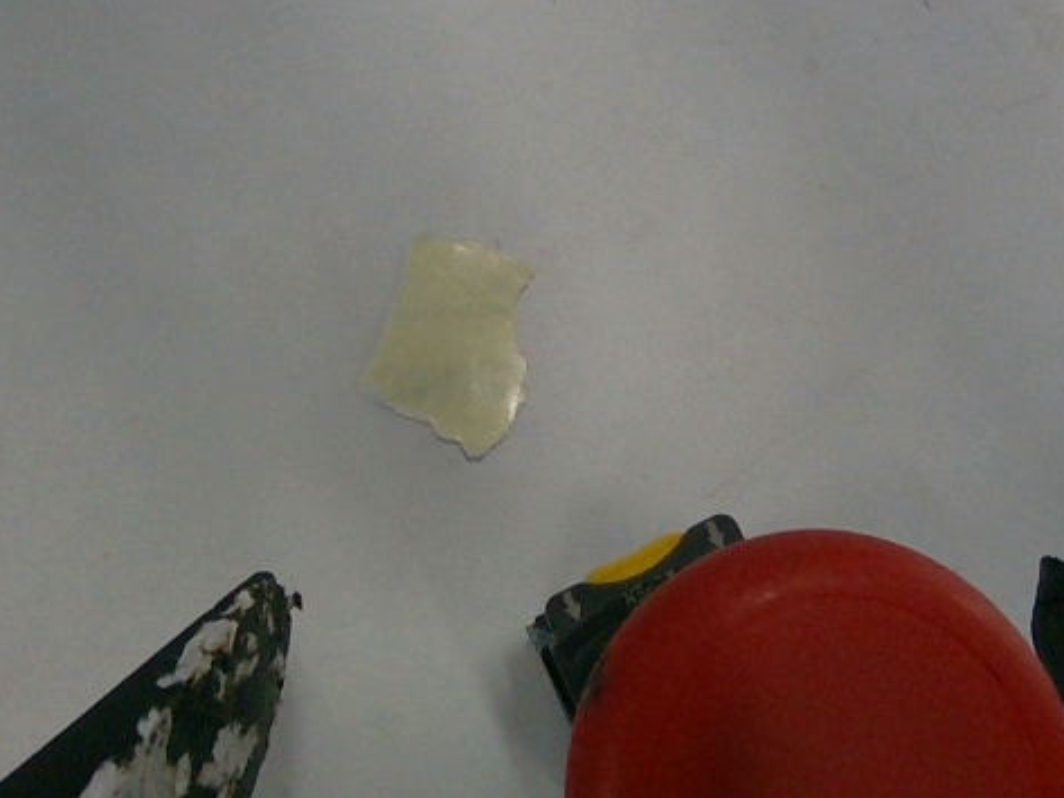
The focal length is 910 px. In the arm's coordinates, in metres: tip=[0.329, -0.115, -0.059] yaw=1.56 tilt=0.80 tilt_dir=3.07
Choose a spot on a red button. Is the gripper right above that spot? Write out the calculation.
Red button: pixel (831, 733)
Where the gripper would land: (671, 594)
Error right in the picture ≈ 0.006 m
Error up in the picture ≈ -0.012 m
Picture right, in the arm's axes = (cos(yaw), sin(yaw)) = (cos(1.56), sin(1.56)) = (0.011, 1.000)
Picture up, in the arm's axes = (-sin(yaw), cos(yaw)) = (-1.000, 0.011)
Move = error right × picture right + error up × picture up = 0.006 × (0.011, 1.000) + (-0.012) × (-1.000, 0.011) = (0.012, 0.006) m
New position = tip + move = (0.329, -0.115) + (0.012, 0.006) = (0.341, -0.109) m
Distance to move = √(0.012² + 0.006²) = 0.013 m
Lined up (within 0.02 m)? 0.013 < 0.02, so yes
